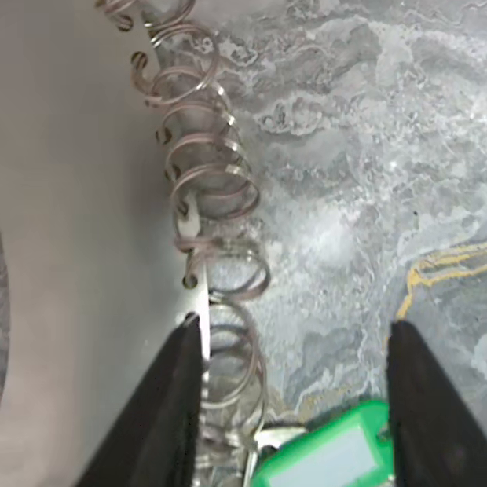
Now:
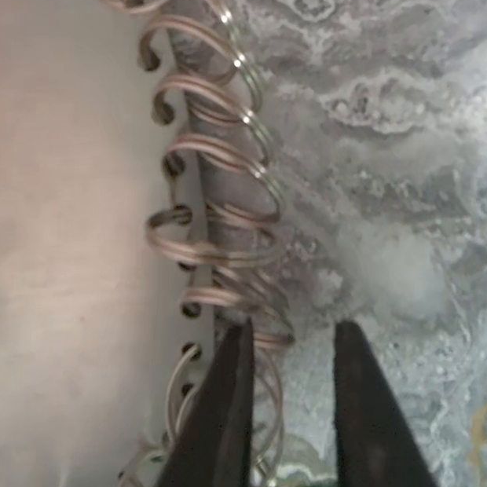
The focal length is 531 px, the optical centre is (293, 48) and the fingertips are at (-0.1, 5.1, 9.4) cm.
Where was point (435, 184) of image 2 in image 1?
[336, 166]
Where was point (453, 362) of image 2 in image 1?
[365, 297]
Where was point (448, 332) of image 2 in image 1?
[359, 274]
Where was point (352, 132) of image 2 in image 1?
[277, 137]
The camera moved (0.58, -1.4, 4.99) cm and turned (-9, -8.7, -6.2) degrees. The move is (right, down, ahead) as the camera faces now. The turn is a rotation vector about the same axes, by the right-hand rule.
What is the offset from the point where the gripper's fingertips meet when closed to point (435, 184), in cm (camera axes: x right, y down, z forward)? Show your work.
Same point in image 1: (336, 166)
Lens distortion: small
Without the rotation = (336, 166) rotated by (9, 8.7, 6.2) degrees = (408, 91)
Parallax in y = 91 - 184 = -93 px
Pixels from centre = 91 - 48 = 43 px
Depth = (focal length * move down - pixels from centre * move ahead) / parallax = (531 * (-1.4) - 43 * 4.99) / (-93) = (-743.4 - 214.57) / (-93) = -957.97 / (-93) = 10.3 cm
Right of the camera = (x - centre x) * depth / focal length = (435 - 293) * 10.3 / 531 = 2.8 cm
Down from the camera = (y - centre y) * depth / focal length = (184 - 48) * 10.3 / 531 = 2.6 cm
From the fingertips = (right, down, depth) - fingertips = (2.8, 2.6, 10.3) - (-0.1, 5.1, 9.4) = (2.9, -2.5, 0.9) cm
Would the fingertips close on that exact spot? no
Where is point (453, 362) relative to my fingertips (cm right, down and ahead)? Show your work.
Same point in image 1: (365, 297)
Lens distortion: small
Without the rotation = (365, 297) rotated by (9, 8.7, 6.2) degrees = (420, 217)
Parallax in y = 217 - 362 = -145 px
Pixels from centre = 217 - 48 = 169 px
Depth = (focal length * move down - pixels from centre * move ahead) / parallax = (531 * (-1.4) - 169 * 4.99) / (-145) = (-743.4 - 843.31) / (-145) = -1586.71 / (-145) = 10.9 cm
Right of the camera: about 3.3 cm
Down from the camera: about 6.0 cm
From the fingertips = (right, down, depth) - fingertips = (3.3, 6.0, 10.9) - (-0.1, 5.1, 9.4) = (3.4, 0.9, 1.5) cm
Would the fingertips close on that exact spot? maybe
